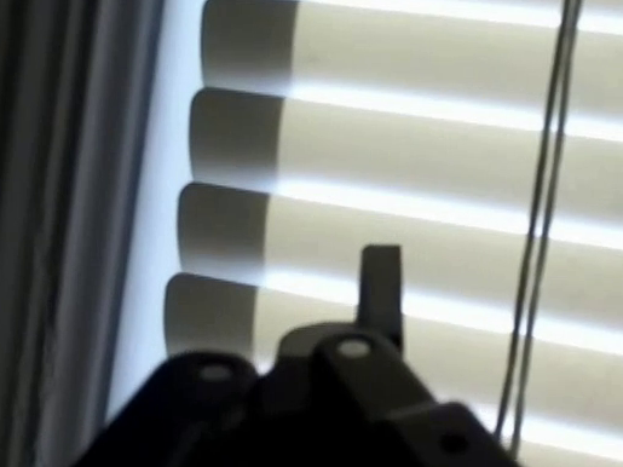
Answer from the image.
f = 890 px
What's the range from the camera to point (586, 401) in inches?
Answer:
7.3 inches
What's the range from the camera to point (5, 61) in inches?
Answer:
7.6 inches
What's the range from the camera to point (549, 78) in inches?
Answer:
7.2 inches
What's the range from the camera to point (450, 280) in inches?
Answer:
7.6 inches
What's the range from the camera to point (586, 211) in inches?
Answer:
7.2 inches
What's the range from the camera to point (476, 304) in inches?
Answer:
7.6 inches
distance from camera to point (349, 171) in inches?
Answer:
7.8 inches
